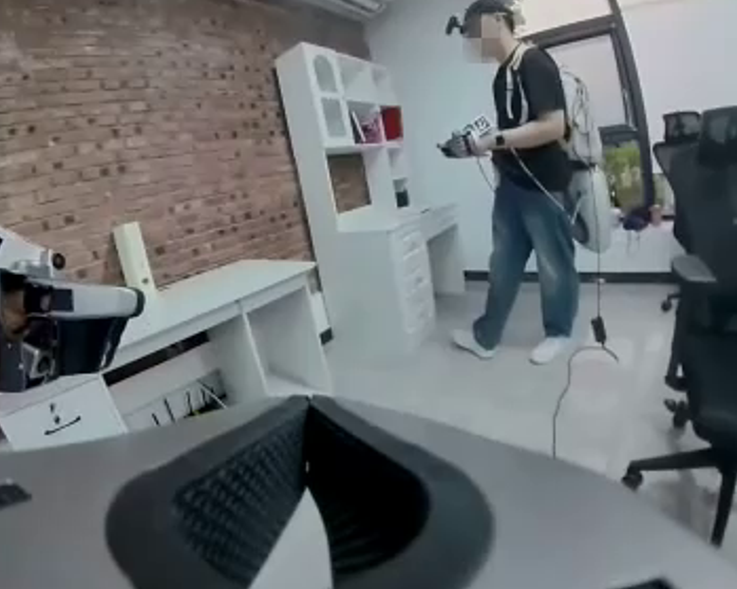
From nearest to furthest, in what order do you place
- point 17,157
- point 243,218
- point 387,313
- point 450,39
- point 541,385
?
point 17,157, point 541,385, point 243,218, point 387,313, point 450,39

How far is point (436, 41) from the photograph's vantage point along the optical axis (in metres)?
2.215

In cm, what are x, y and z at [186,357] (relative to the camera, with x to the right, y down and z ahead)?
(-82.8, 31.9, 133.2)

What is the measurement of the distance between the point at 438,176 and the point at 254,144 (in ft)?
5.459

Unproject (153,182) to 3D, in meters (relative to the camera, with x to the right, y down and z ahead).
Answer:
(-1.018, -0.515, 1.228)

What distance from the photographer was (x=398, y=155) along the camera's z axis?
2.379 metres

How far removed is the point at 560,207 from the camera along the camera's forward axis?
1.294m

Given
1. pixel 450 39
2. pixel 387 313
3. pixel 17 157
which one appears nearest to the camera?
pixel 17 157

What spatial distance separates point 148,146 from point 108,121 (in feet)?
0.745

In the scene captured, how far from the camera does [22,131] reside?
71.2 cm

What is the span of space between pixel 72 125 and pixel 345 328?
1.894 meters

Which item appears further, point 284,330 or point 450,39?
point 450,39

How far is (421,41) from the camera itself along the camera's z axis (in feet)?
7.435

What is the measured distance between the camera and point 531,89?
107.3cm

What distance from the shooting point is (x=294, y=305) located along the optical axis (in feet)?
4.691

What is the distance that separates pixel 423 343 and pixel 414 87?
215.0 centimetres

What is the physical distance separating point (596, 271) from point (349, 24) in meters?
2.946

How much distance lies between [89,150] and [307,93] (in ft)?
4.027

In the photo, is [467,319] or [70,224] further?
[467,319]

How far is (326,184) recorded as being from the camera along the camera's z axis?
1.782m

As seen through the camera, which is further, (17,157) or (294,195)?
(294,195)

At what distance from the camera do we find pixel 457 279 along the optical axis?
8.480 ft

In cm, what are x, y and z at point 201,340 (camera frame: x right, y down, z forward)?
(-83.8, 26.0, 149.0)
